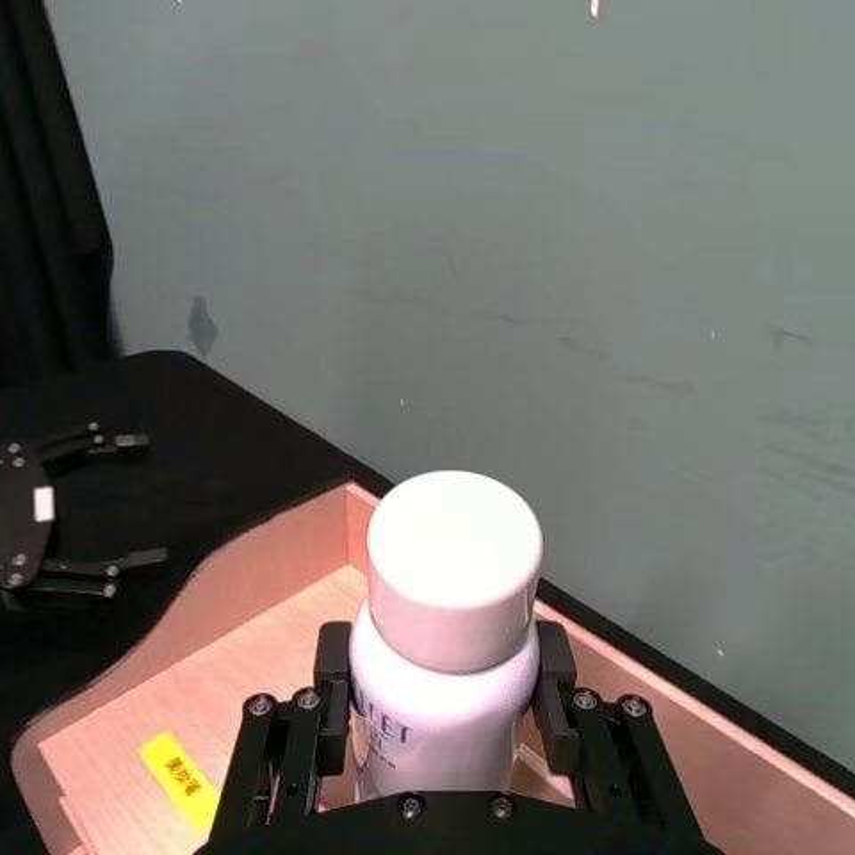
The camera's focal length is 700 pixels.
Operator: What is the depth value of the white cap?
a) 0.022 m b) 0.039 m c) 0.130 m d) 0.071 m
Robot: c
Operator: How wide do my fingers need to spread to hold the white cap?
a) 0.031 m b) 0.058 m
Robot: a
